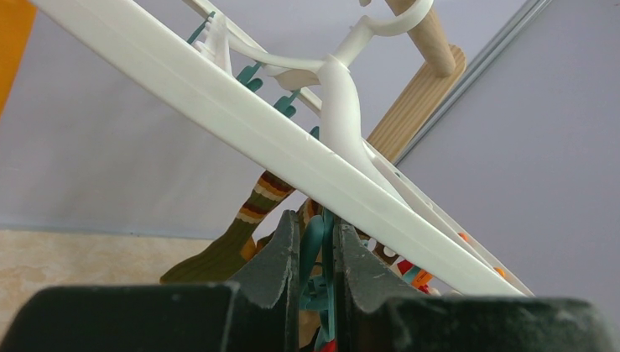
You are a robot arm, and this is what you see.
Question: How far from the camera would you say the spot at pixel (436, 158) is in m? A rough figure will do. Just the number.
Answer: 0.91

Question: Need depth of the teal clip at (316, 250) from the camera. [m] A rough figure will do. Just the number.
Answer: 0.14

Question: Along the viewing direction, how far away is the spot at pixel (139, 147) in m? A rough figure will do. Just the number.
Answer: 0.60

Question: How far does the spot at pixel (456, 112) lie from the point of view of this shot in m? A rough figure will do. Just the number.
Answer: 0.90

Question: farther from camera: the spot at pixel (385, 140) or the spot at pixel (564, 153)?
Answer: spot at pixel (564, 153)

